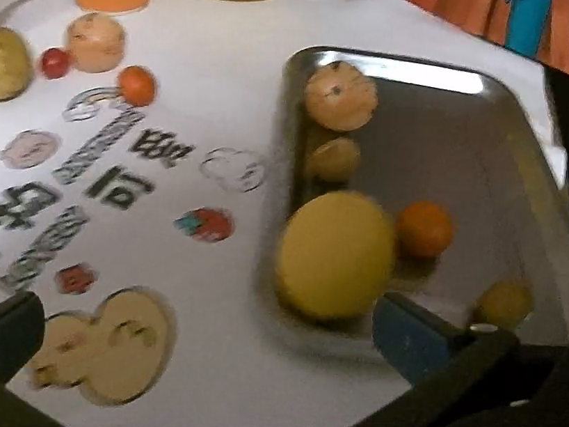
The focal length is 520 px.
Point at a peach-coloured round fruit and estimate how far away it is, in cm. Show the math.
Location: (97, 44)
Edge pixels: (94, 12), (94, 73)
Size in pixels = 73 − 12 = 61 px
Real size ≈ 4.8 cm
Depth = focal length × real size / size in pixels = 520 × 4.8 / 61 = 40.9 cm
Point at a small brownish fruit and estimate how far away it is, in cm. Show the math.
Location: (334, 159)
Edge pixels: (306, 157), (359, 162)
Size in pixels = √((359 − 306)² + (162 − 157)²) = 53 px
Real size ≈ 3.4 cm
Depth = focal length × real size / size in pixels = 520 × 3.4 / 53 = 33.4 cm
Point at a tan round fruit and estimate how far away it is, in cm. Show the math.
Location: (341, 96)
Edge pixels: (311, 76), (368, 121)
Size in pixels = √((368 − 311)² + (121 − 76)²) = 73 px
Real size ≈ 5.1 cm
Depth = focal length × real size / size in pixels = 520 × 5.1 / 73 = 36.3 cm
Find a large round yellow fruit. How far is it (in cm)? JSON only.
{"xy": [334, 256], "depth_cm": 21.9}
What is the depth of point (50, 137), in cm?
33.2
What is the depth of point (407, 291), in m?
0.258
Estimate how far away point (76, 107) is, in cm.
36.2
